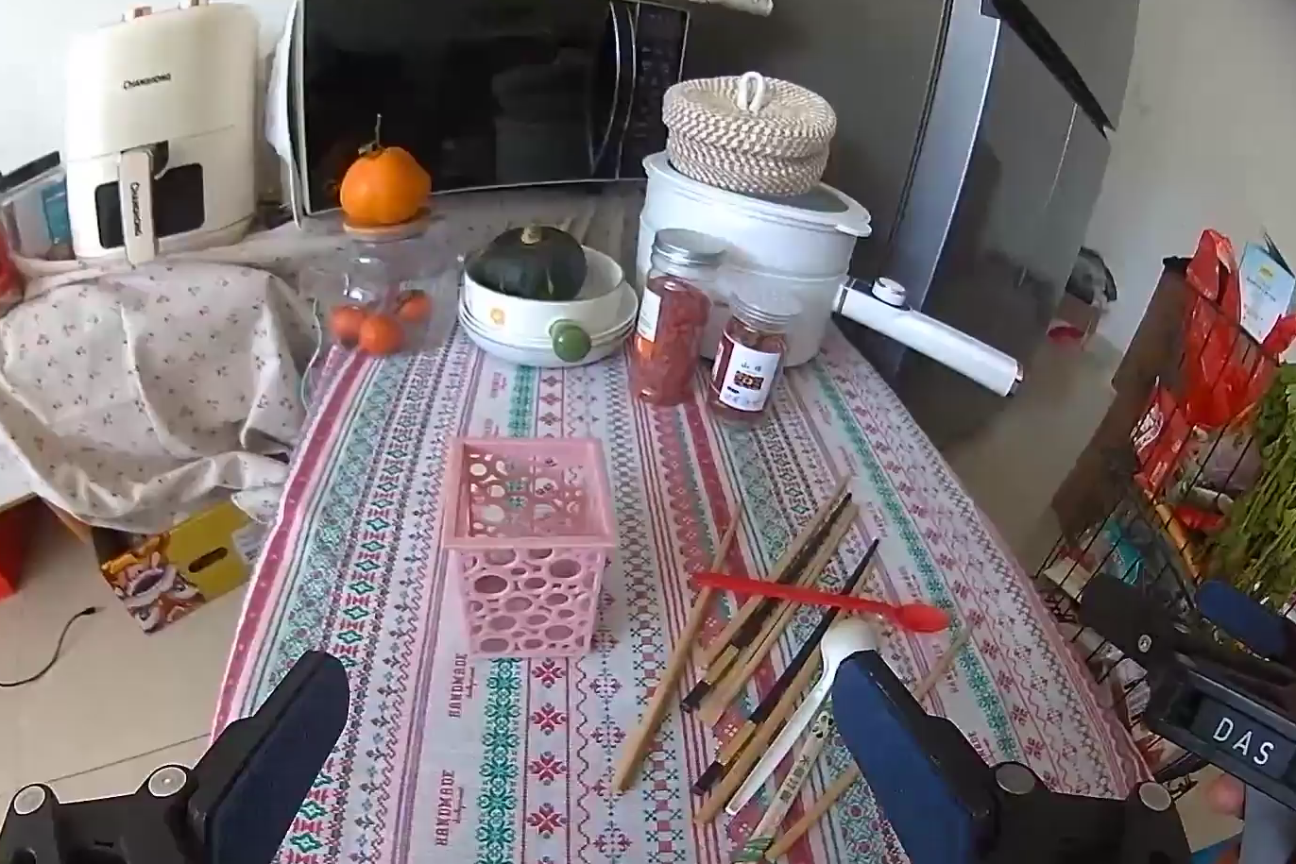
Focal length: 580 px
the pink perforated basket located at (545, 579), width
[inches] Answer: 2.9 inches
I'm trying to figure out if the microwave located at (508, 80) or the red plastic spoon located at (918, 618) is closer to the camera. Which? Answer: the red plastic spoon
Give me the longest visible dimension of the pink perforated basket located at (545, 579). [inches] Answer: 4.6 inches
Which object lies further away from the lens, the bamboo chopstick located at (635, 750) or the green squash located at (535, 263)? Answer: the green squash
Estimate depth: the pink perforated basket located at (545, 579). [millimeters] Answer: 268 millimeters
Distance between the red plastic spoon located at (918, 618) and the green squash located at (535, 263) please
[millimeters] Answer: 422 millimeters
